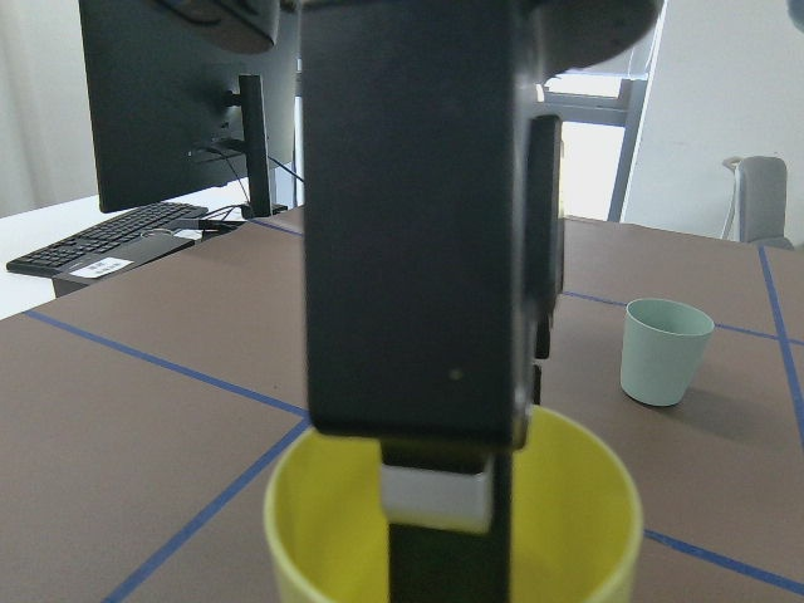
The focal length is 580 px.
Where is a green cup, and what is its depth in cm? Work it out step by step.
Pixel: (646, 380)
Endpoints: (660, 404), (672, 301)
Apparent size = sqrt((672 - 660)^2 + (404 - 301)^2) = 104 px
Physical size: about 10.1 cm
Distance from the camera = focal length * physical size / apparent size = 580 * 10.1 / 104 = 56.3 cm
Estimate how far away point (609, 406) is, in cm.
54.9
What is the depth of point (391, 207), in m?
0.078
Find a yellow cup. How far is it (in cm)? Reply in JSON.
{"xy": [575, 518], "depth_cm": 13.9}
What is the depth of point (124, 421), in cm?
49.9
